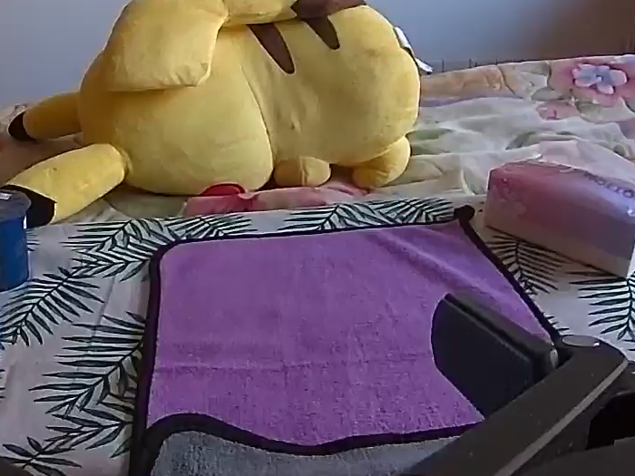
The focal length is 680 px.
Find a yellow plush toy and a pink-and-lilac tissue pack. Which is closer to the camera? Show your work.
Yellow plush toy: at (241, 96), depth ≈ 68.0 cm
Pink-and-lilac tissue pack: at (577, 218), depth ≈ 48.7 cm
Comparison: 48.7 < 68.0
Closer to the camera: pink-and-lilac tissue pack
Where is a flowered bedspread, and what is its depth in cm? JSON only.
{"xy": [622, 132], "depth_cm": 79.3}
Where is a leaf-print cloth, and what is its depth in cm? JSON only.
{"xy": [78, 332], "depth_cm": 44.6}
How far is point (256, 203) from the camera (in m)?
0.66
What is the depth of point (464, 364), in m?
0.11
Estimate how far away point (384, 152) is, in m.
0.72
